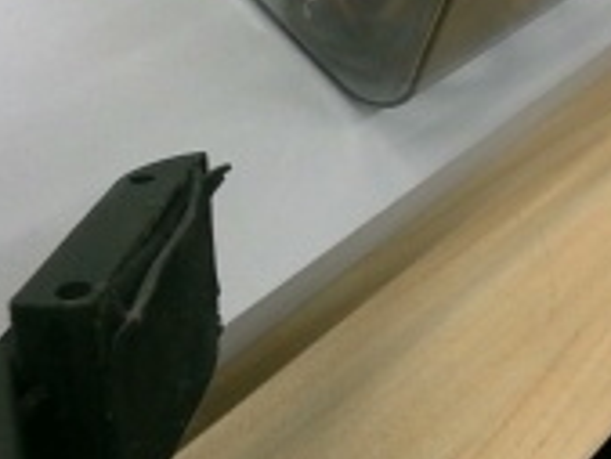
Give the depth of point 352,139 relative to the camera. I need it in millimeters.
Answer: 150 millimeters.
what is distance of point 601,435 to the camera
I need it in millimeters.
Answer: 151 millimeters.
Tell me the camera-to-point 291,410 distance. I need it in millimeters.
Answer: 145 millimeters.
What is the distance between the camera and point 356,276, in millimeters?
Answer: 158 millimeters.
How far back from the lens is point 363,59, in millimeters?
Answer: 141 millimeters.
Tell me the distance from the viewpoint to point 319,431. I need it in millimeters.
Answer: 144 millimeters.
